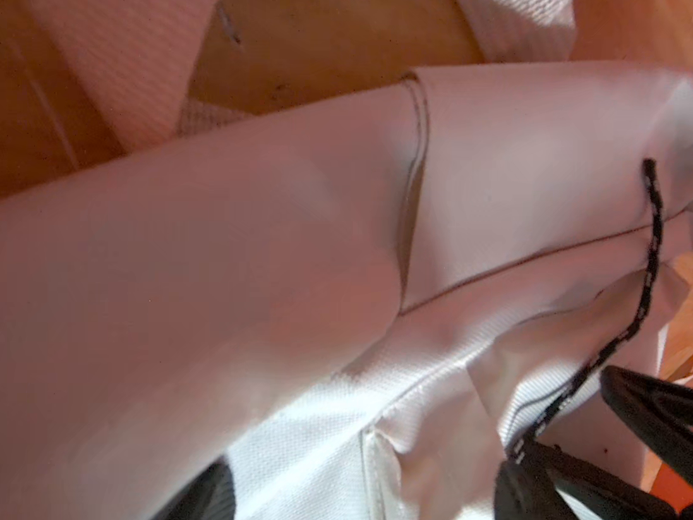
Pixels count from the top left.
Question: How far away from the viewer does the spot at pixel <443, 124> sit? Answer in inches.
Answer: About 3.5 inches from the camera.

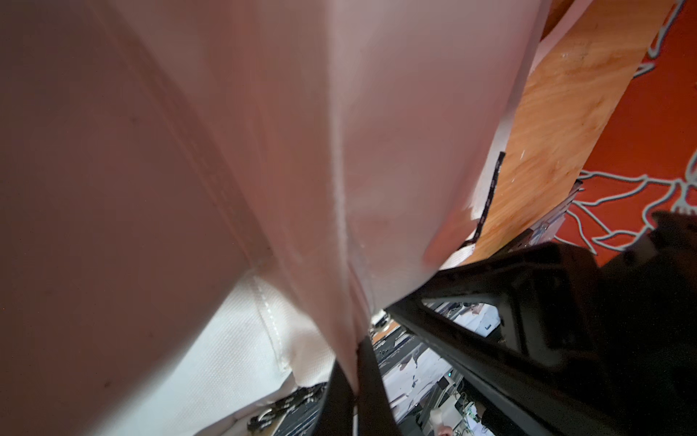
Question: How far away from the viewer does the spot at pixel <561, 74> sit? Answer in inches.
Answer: About 9.9 inches from the camera.

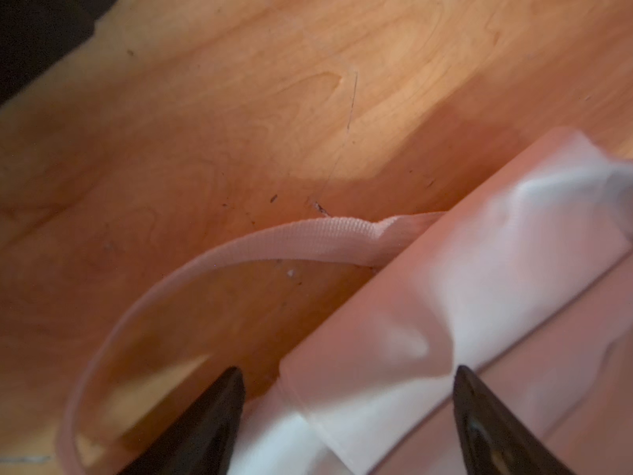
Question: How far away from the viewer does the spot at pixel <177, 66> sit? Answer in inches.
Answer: About 4.1 inches from the camera.

